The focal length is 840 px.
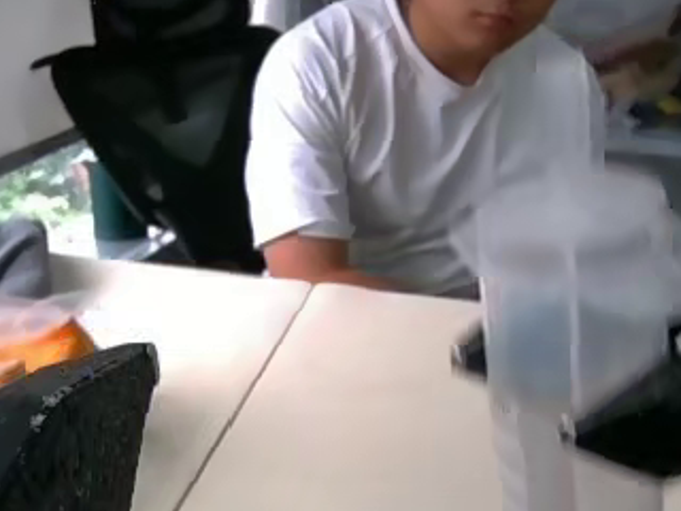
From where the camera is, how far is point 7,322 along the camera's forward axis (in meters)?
0.48

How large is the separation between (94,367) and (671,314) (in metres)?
0.12

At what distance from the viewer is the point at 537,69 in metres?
1.03

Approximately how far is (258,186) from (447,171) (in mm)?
232

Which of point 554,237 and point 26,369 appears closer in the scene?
point 554,237

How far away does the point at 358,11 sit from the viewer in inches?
39.19

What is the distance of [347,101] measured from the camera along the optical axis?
0.98 m

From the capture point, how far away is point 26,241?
69.2cm

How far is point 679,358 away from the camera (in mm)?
168

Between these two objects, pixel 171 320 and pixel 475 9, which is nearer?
pixel 171 320

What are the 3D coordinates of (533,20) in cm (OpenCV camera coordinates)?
(20.8, -25.3, 91.8)

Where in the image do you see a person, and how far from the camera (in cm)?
[422,118], 100.8 cm

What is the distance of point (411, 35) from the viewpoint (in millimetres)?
982

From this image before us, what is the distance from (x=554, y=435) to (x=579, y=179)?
0.06 m

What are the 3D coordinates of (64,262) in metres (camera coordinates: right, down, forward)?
(-0.251, 0.008, 0.773)

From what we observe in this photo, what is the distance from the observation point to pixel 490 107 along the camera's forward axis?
1.03 metres

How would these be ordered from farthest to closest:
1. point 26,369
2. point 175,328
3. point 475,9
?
point 475,9, point 175,328, point 26,369

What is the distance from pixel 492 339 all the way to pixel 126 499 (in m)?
0.10
